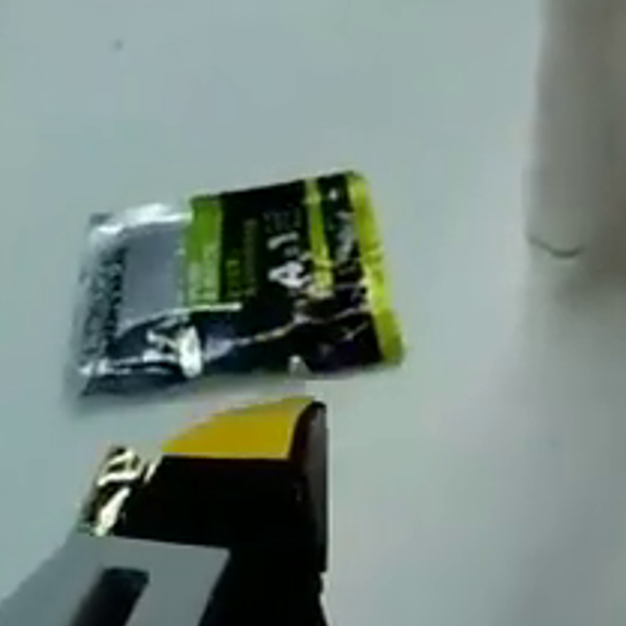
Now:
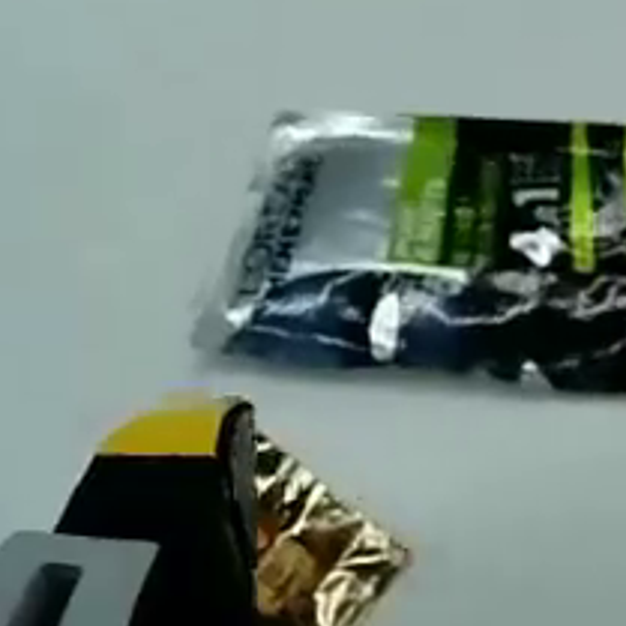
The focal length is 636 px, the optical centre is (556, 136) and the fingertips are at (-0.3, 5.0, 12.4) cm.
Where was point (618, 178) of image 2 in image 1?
[345, 213]
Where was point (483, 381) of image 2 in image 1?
[263, 375]
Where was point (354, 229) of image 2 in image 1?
[159, 289]
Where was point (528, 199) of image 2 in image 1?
[279, 242]
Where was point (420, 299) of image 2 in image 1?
[211, 329]
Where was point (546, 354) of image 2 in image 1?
[306, 349]
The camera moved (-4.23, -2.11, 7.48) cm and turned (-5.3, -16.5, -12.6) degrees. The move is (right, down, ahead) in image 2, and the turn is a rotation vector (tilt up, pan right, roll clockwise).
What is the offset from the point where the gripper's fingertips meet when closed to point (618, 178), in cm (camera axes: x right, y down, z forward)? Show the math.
In image 1: (345, 213)
Lens distortion: too large to triangulate
Depth by eye: about 24.8 cm
Right of the camera = (x - centre x) * depth / focal length = (618 - 556) * 24.8 / 636 = 2.4 cm
Down from the camera = (y - centre y) * depth / focal length = (178 - 136) * 24.8 / 636 = 1.6 cm
Offset = (right, down, depth) - fingertips = (2.4, 1.6, 24.8) - (-0.3, 5.0, 12.4) = (2.7, -3.4, 12.4) cm
Between the fingers? no
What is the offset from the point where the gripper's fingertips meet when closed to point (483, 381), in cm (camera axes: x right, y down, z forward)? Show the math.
In image 1: (263, 375)
Lens distortion: too large to triangulate
Depth by eye: about 18.5 cm
Right of the camera: about -2.2 cm
Down from the camera: about 7.6 cm
Offset = (right, down, depth) - fingertips = (-2.2, 7.6, 18.5) - (-0.3, 5.0, 12.4) = (-1.9, 2.6, 6.1) cm
Between the fingers? no
